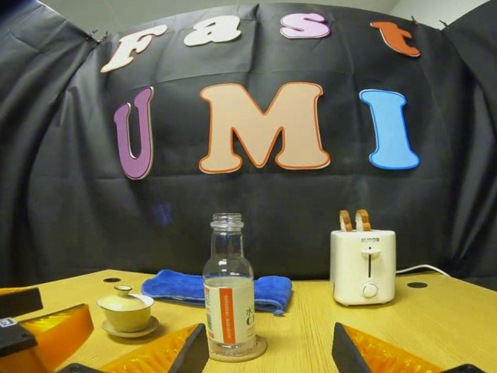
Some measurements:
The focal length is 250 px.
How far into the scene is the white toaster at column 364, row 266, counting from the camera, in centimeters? 47.8
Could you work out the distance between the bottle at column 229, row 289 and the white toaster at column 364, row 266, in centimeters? 31.0
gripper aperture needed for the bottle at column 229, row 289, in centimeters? 6.1
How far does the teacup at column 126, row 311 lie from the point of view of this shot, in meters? 0.288
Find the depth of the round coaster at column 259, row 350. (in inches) 11.9
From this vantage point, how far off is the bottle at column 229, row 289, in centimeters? 27.9
